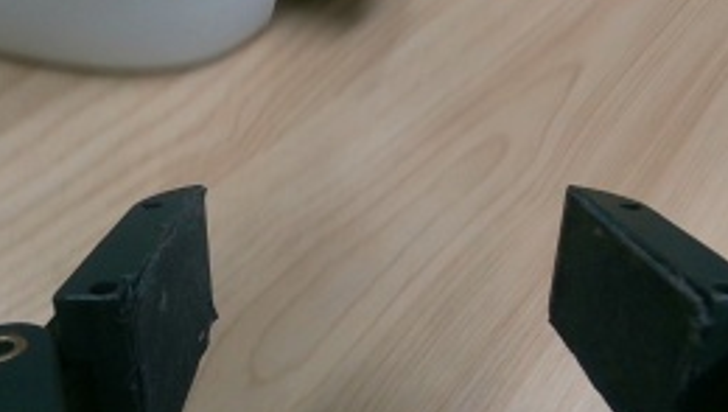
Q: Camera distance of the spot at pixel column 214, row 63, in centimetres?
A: 19.3 centimetres, roughly.
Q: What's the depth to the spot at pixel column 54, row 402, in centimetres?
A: The spot at pixel column 54, row 402 sits about 6.0 centimetres away.
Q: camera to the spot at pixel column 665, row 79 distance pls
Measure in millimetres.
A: Around 217 millimetres.
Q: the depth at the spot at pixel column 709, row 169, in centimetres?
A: Close to 19.3 centimetres.
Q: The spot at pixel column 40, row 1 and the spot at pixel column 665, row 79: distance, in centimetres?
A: About 19.9 centimetres.
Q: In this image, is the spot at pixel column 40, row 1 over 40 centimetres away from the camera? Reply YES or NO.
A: NO
